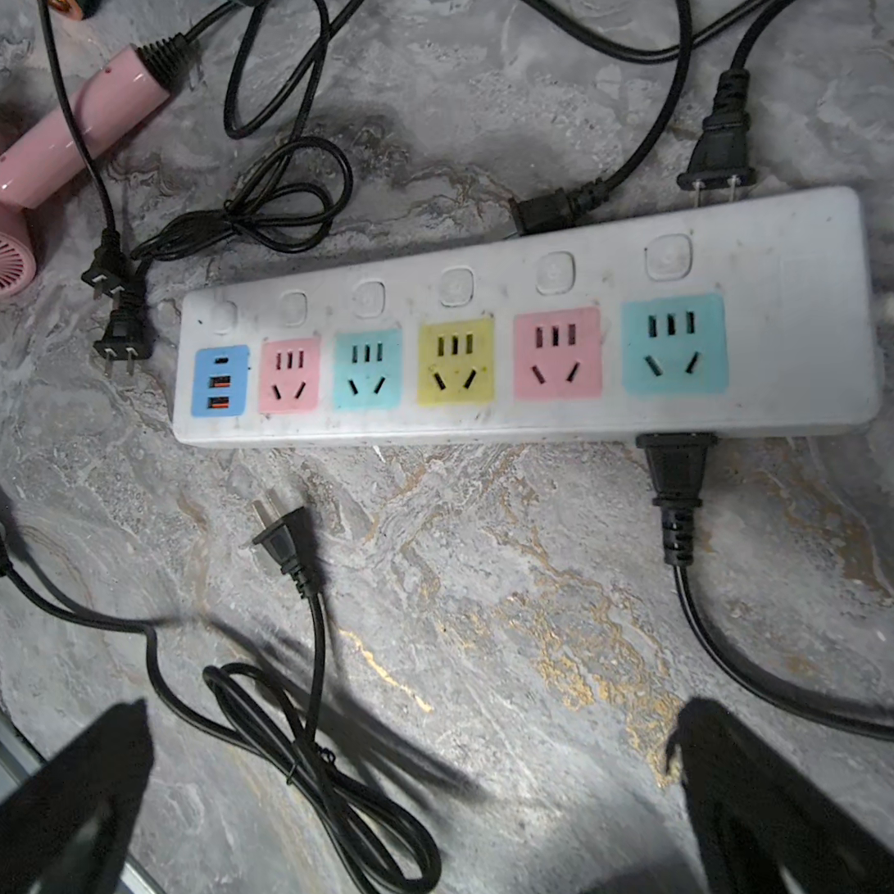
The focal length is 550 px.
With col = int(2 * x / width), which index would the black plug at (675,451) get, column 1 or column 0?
column 1
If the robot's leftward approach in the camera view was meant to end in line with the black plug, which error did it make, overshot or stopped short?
overshot
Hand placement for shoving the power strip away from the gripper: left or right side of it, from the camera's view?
left
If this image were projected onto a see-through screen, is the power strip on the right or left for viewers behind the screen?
left
